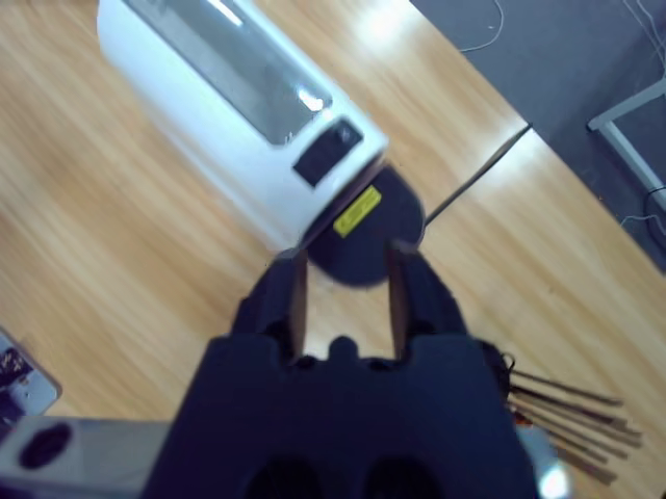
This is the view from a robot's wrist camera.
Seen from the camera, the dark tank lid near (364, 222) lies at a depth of 9.6 in.
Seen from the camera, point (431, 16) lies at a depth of 53.9 in.
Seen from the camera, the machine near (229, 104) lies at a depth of 7.4 in.
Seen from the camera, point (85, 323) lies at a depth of 13.7 in.
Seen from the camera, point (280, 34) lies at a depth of 8.0 in.
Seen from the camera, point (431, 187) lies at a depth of 17.5 in.
